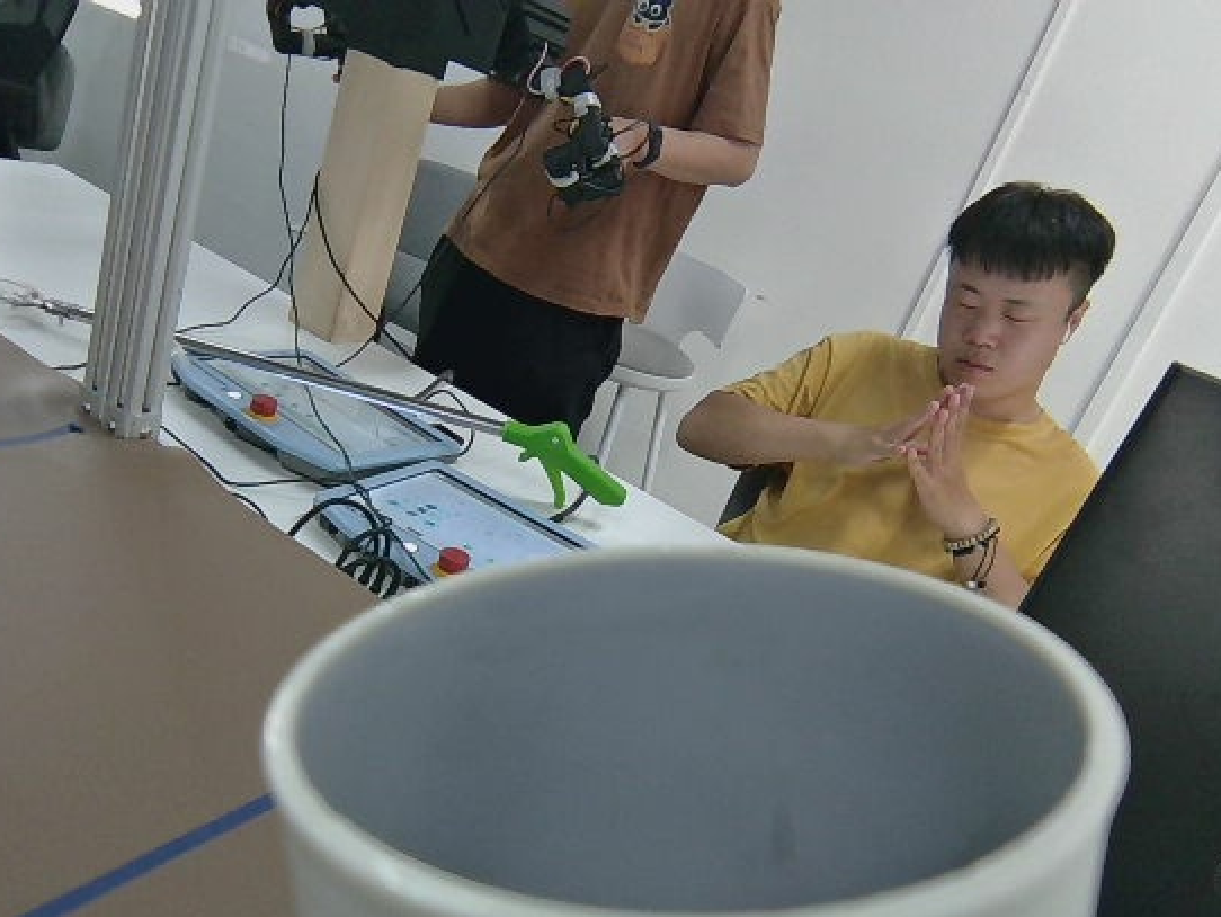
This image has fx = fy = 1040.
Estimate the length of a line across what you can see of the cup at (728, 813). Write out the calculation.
Actual span ≈ 8.4 cm
Opposite edges: (282, 813), (1111, 813)
Apparent span = 1111 − 282 = 829 px
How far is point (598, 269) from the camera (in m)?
1.747
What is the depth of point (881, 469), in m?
1.436
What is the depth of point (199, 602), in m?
0.672
